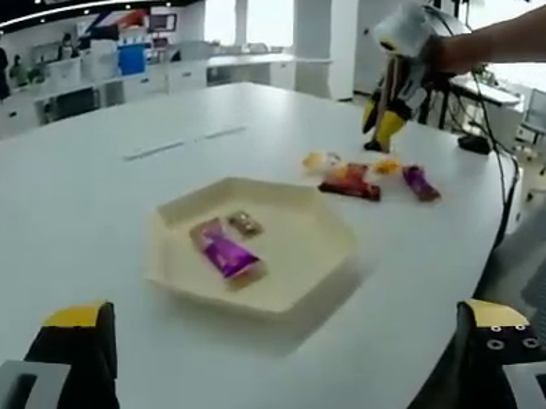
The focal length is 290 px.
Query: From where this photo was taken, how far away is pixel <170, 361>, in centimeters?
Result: ~19 centimeters
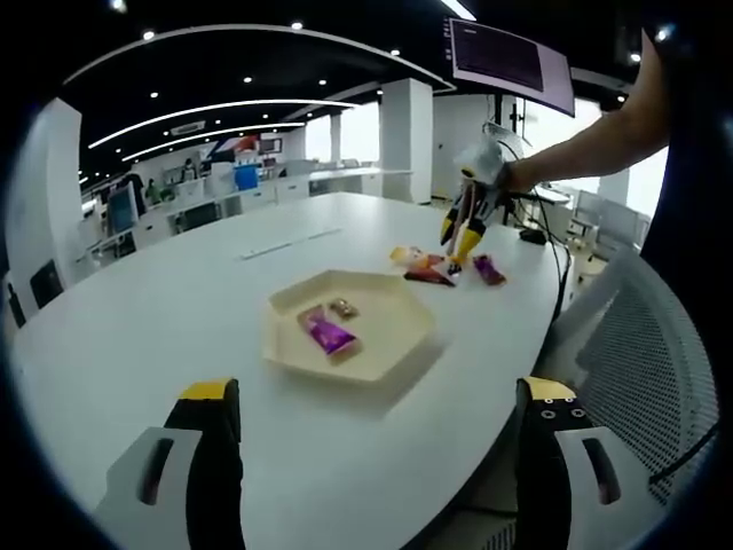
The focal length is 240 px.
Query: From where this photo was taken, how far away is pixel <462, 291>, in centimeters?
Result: ~38 centimeters
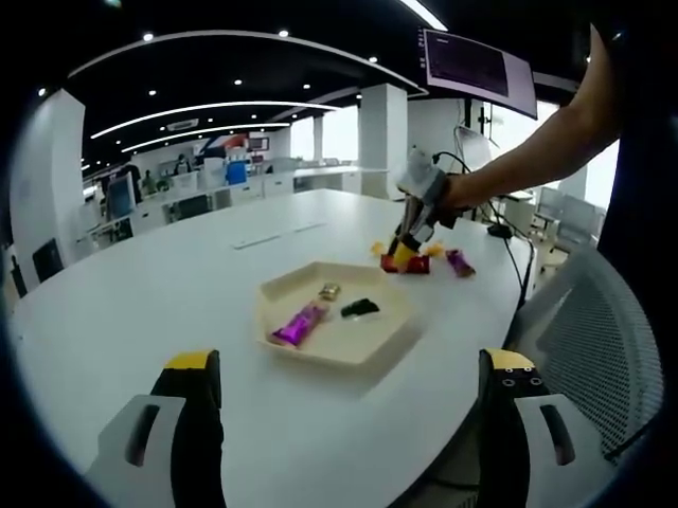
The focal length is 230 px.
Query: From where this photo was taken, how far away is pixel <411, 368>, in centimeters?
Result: ~22 centimeters
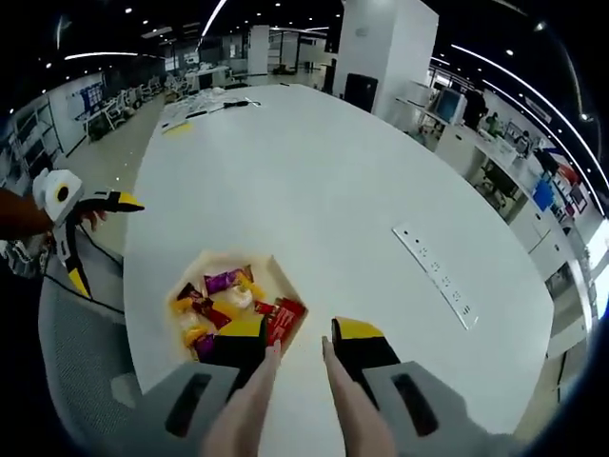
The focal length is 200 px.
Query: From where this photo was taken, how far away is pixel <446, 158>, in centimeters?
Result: ~167 centimeters
